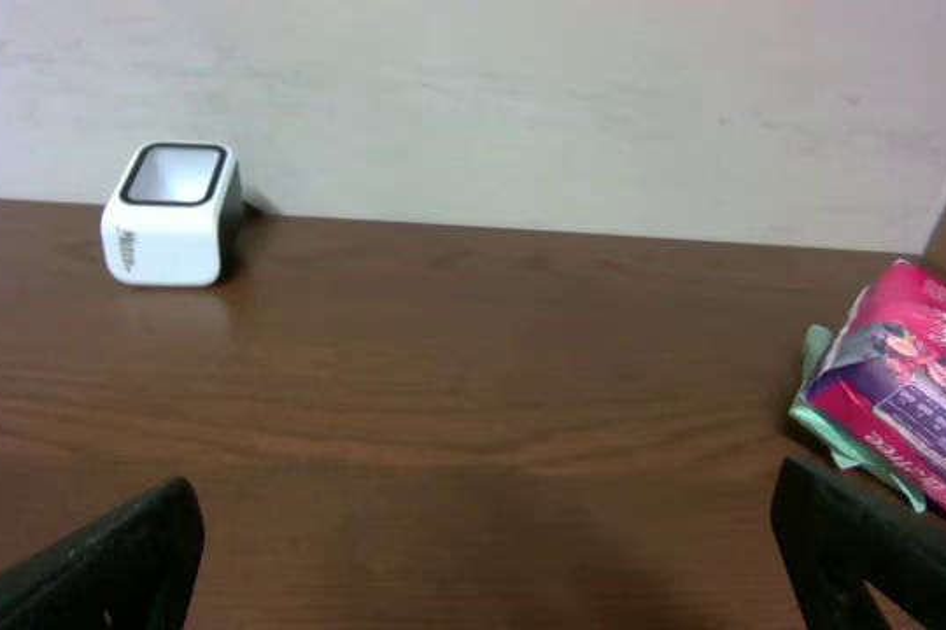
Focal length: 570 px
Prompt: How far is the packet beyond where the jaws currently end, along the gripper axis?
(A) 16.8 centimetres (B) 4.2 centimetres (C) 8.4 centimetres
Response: (A) 16.8 centimetres

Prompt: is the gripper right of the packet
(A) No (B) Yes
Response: (A) No

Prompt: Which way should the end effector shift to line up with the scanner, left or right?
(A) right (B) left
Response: (B) left

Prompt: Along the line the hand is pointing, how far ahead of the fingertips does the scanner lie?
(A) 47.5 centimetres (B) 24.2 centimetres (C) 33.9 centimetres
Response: (C) 33.9 centimetres

